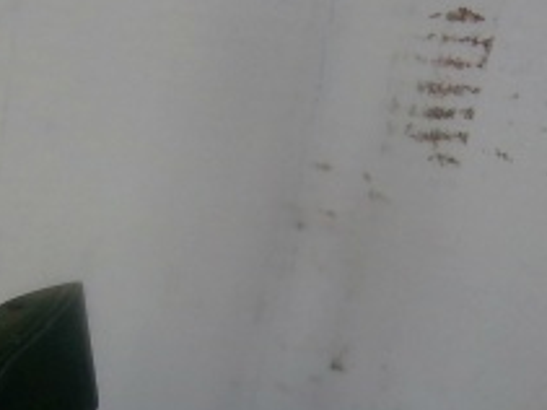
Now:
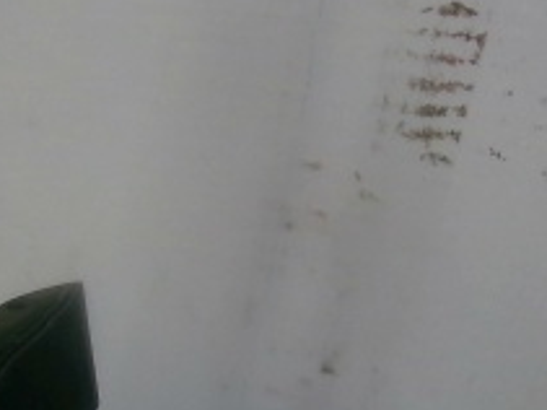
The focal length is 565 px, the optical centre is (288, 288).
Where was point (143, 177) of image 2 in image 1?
[158, 178]
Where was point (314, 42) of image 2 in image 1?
[325, 47]
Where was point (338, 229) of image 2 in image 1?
[348, 229]
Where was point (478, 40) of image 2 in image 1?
[485, 44]
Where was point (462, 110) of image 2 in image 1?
[469, 112]
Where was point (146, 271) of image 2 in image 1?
[159, 269]
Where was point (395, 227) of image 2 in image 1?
[403, 226]
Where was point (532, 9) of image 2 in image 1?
[537, 14]
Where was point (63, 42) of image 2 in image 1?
[81, 47]
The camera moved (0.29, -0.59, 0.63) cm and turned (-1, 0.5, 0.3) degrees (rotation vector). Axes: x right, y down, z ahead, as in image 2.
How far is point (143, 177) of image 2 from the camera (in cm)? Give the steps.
In image 1: (158, 178)
Lens distortion: small
Corrected for the turn = (158, 178) rotated by (1, -0.5, -0.3) degrees = (152, 168)
Shift in x = 152 - 143 = 9 px, too small to triangulate
Depth by eye ≈ 29.9 cm
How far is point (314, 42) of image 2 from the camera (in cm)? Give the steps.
In image 1: (325, 47)
Lens distortion: small
Corrected for the turn = (325, 47) rotated by (1, -0.5, -0.3) degrees = (319, 35)
Shift in y = 35 - 42 = -7 px, too small to triangulate
Depth by eye ≈ 27.0 cm
